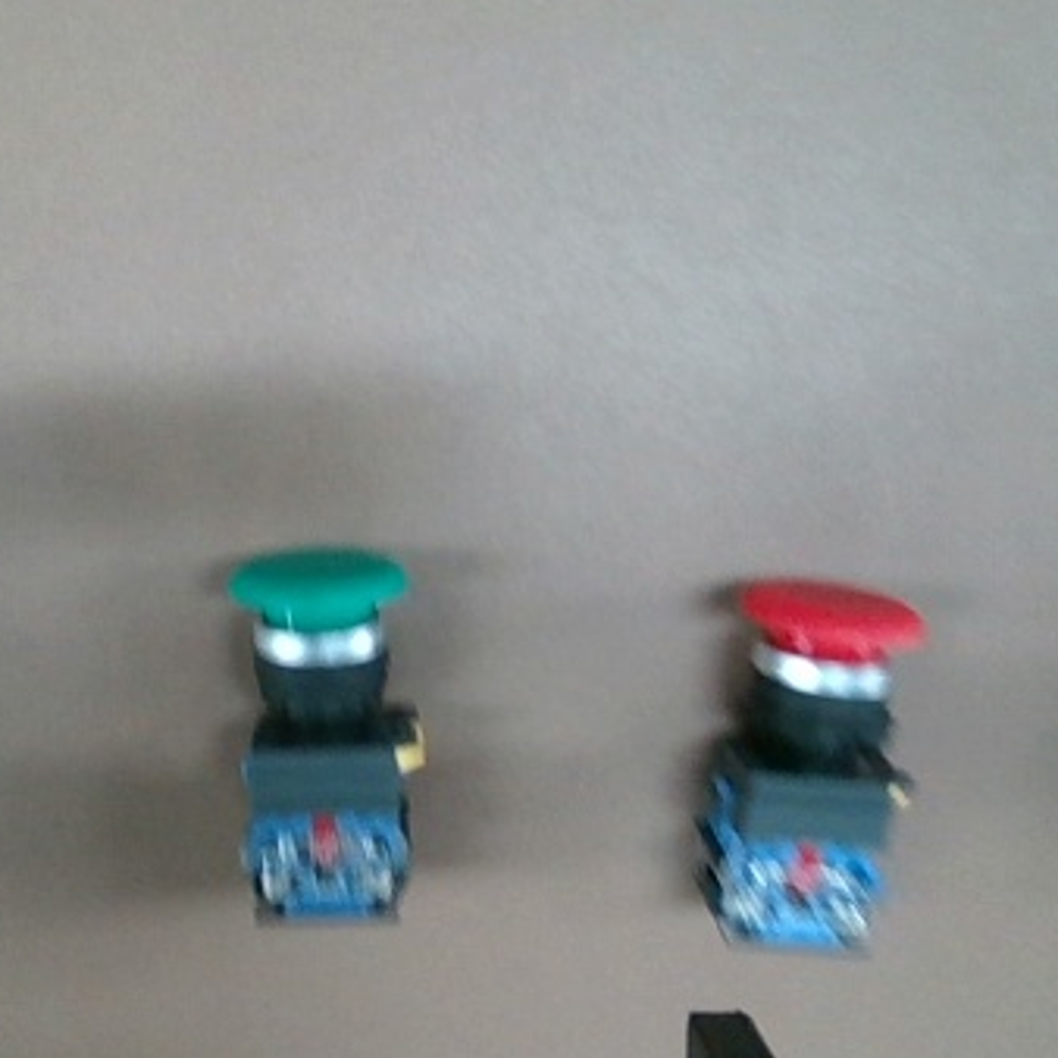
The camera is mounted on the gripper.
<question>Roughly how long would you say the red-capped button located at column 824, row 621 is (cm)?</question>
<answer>around 3.6cm</answer>
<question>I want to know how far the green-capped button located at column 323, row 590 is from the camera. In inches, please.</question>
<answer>around 9.7in</answer>
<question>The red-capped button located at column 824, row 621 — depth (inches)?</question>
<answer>around 9.8in</answer>
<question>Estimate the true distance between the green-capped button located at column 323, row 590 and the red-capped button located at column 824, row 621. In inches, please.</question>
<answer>around 4.1in</answer>
